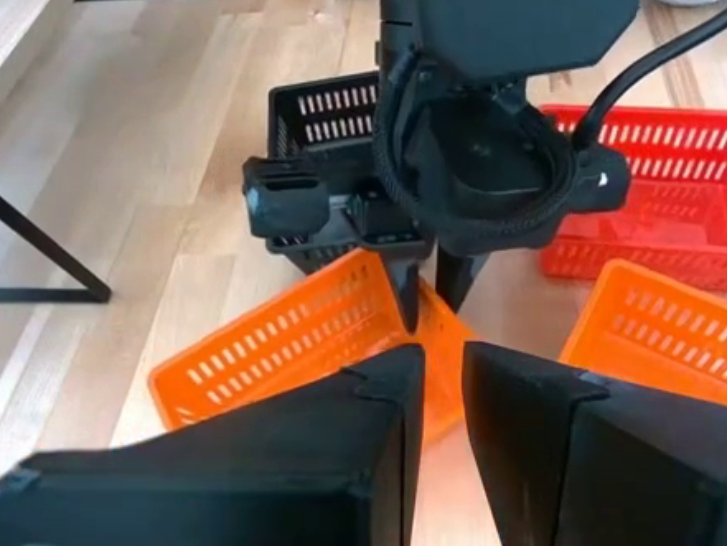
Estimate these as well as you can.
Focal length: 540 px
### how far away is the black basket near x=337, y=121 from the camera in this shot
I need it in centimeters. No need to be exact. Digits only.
42

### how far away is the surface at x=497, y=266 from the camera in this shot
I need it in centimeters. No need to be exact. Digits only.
36

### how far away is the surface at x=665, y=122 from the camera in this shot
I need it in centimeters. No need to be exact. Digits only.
35

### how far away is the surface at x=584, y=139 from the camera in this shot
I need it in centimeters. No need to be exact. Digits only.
19

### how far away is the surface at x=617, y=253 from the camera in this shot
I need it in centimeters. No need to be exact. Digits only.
31

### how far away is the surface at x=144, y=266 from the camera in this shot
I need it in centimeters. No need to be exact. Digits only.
40

